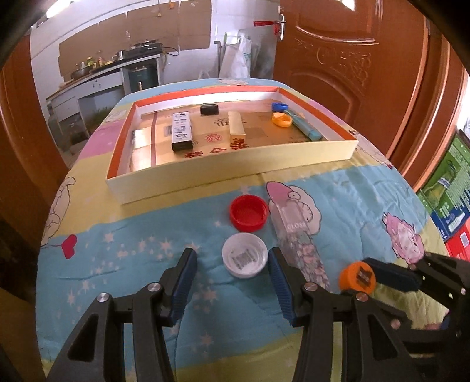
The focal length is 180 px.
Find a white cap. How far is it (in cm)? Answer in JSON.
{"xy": [245, 259], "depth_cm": 11.6}
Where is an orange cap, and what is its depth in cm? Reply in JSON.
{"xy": [282, 120], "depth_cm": 24.6}
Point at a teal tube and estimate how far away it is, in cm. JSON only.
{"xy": [305, 127], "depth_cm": 23.3}
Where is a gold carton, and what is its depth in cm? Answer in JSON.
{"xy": [237, 125], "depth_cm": 20.5}
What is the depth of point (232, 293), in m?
0.11
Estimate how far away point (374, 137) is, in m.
0.45
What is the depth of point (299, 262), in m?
0.11
